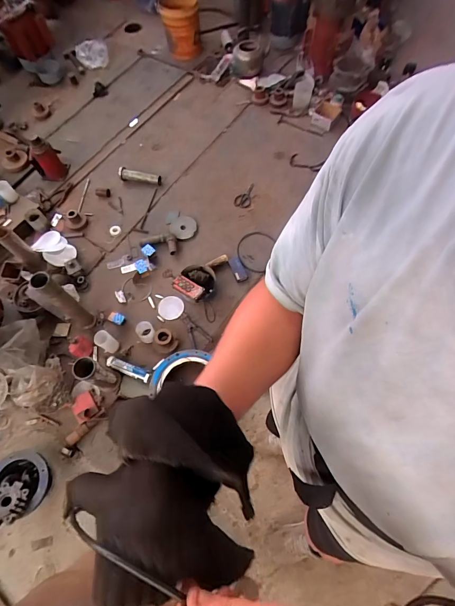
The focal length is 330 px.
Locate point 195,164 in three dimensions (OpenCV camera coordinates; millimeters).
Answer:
(-235, -1015, 2458)

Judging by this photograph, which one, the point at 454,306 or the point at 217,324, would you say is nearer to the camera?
the point at 454,306

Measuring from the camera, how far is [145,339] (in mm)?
1742

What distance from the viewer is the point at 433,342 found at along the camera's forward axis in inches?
9.28

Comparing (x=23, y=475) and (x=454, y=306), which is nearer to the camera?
(x=454, y=306)

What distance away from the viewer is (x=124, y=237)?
221.1 centimetres

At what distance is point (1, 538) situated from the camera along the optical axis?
56.16 inches

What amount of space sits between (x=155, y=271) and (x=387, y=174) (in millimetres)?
1838

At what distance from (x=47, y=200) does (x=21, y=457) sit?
1.862 metres

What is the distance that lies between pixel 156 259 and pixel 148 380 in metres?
0.762

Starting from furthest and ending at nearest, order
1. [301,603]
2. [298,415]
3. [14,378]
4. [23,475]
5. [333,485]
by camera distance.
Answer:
[14,378], [23,475], [301,603], [298,415], [333,485]

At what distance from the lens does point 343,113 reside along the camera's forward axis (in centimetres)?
239.5

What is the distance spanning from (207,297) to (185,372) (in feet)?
1.445

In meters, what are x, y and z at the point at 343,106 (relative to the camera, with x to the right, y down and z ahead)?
(0.821, -1.392, 2.366)

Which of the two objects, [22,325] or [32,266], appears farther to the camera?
[32,266]

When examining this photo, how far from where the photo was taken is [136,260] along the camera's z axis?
209.1 cm

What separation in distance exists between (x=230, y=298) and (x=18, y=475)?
1283 mm

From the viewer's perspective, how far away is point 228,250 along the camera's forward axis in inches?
79.66

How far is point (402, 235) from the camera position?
246mm

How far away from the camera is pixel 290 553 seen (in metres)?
1.289

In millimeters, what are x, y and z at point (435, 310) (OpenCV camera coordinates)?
(143, 5, 231)

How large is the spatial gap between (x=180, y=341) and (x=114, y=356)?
1.128 ft

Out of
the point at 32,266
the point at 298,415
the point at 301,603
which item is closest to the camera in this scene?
the point at 298,415
